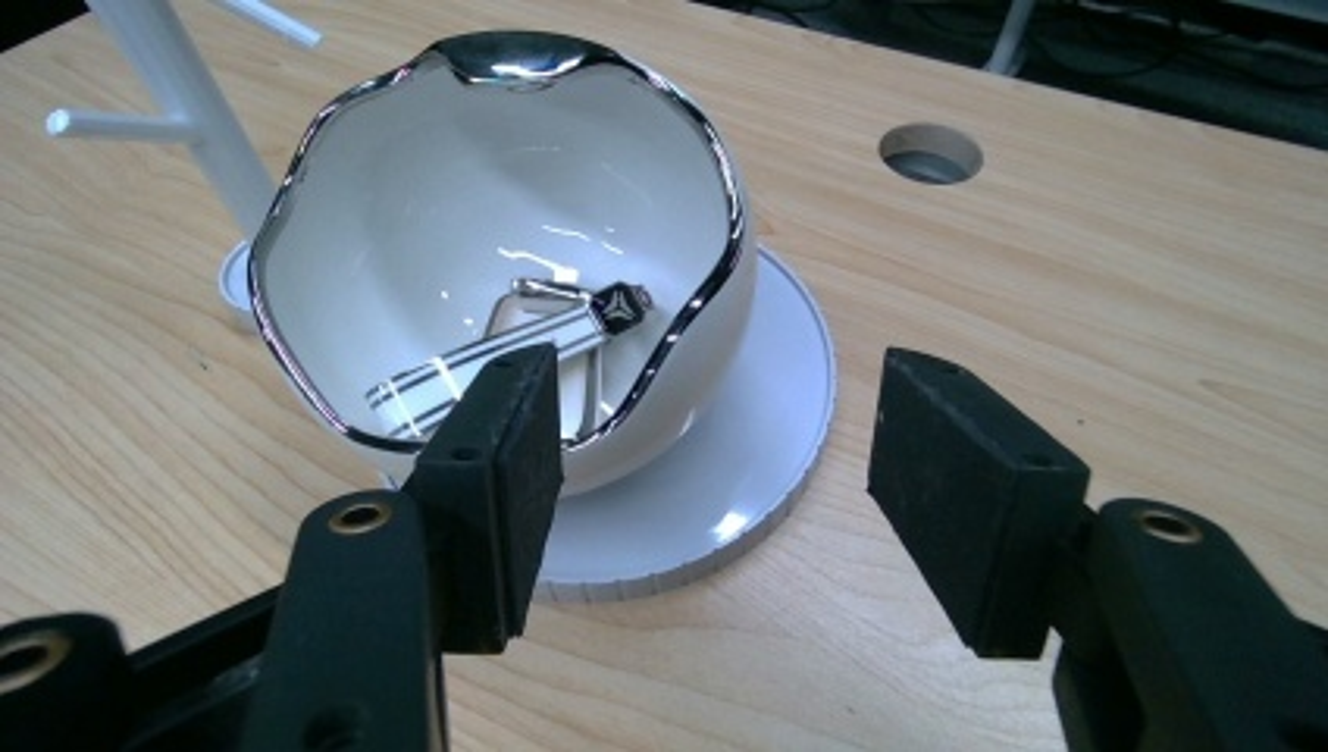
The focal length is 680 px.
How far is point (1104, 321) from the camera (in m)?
0.265
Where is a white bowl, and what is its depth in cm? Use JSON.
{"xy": [471, 189], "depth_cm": 22.7}
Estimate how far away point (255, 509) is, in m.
0.233
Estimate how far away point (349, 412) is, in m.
0.173
